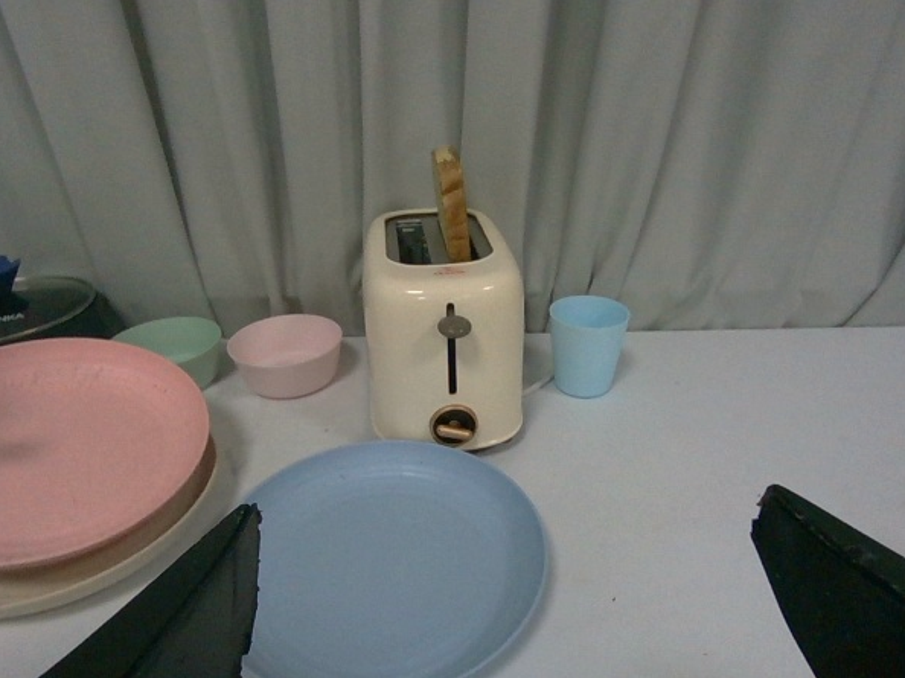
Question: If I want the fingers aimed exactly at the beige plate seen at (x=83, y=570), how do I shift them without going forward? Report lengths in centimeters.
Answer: 24 cm left, 25 cm down.

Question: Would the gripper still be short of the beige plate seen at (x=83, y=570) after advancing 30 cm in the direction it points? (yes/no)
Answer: No.

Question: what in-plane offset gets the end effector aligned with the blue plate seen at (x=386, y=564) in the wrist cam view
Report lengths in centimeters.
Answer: 4 cm left, 26 cm down.

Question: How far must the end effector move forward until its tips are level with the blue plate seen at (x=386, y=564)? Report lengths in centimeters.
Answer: 22 cm.

